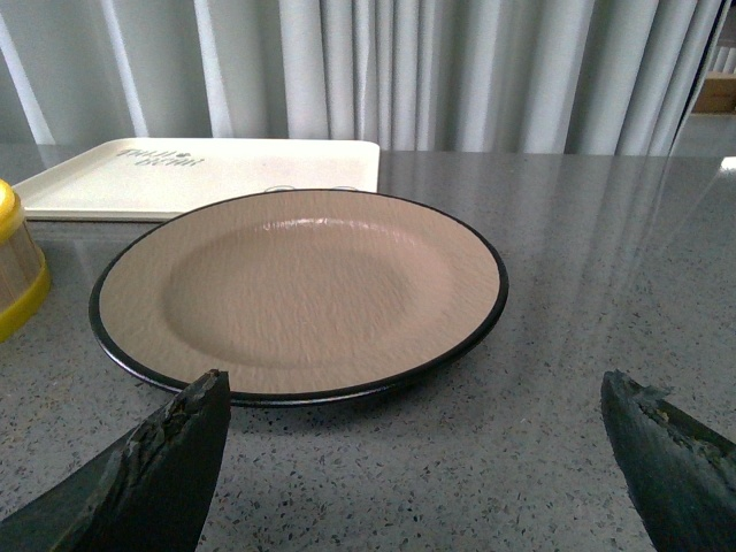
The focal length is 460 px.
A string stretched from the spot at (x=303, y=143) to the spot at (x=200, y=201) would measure 0.21 meters.
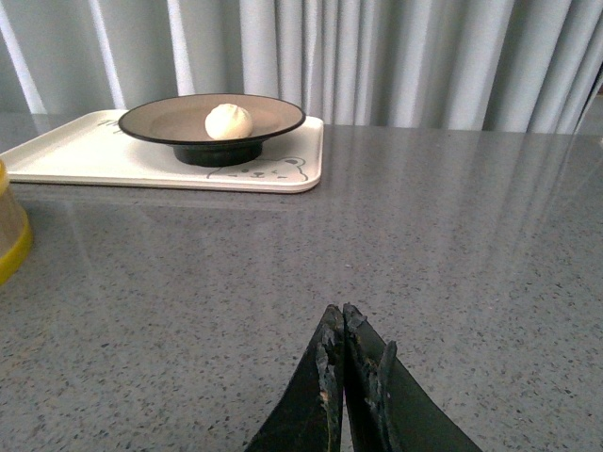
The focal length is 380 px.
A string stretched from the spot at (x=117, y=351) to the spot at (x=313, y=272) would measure 0.14 meters.
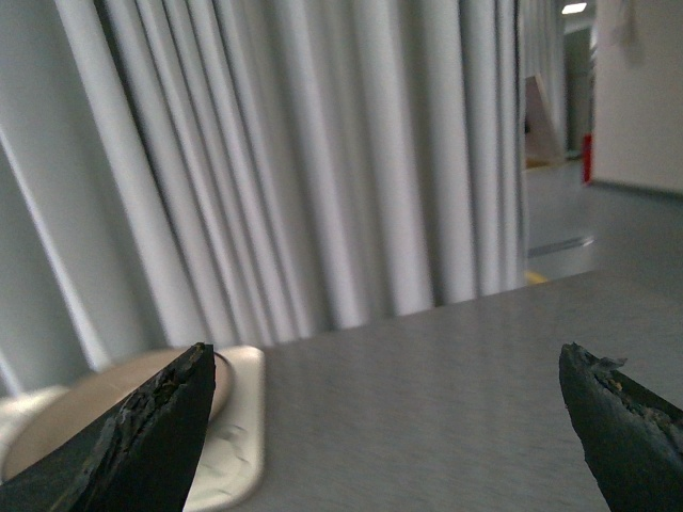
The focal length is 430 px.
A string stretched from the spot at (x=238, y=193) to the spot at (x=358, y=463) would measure 0.35 meters.
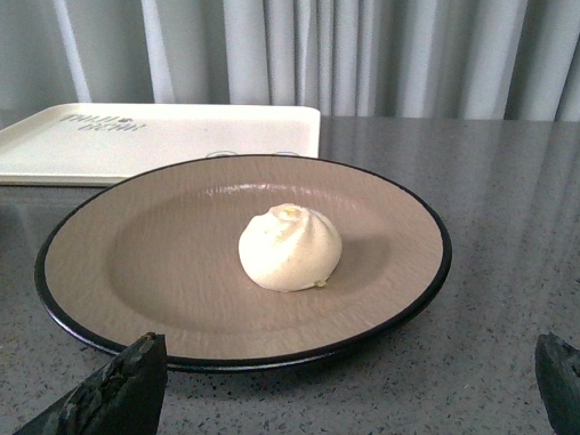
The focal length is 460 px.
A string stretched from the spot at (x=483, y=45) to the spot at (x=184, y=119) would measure 0.42 meters.
